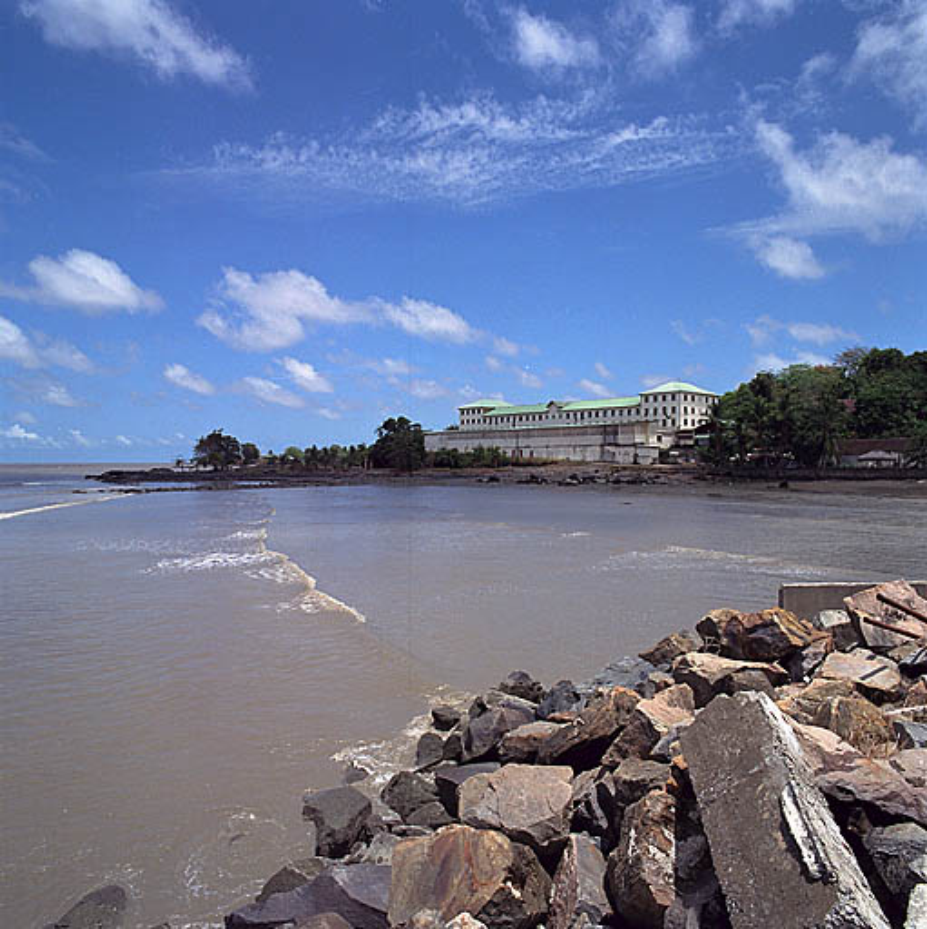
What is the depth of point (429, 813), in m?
4.934
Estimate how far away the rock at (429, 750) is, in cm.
622.3
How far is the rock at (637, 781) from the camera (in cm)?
393.2
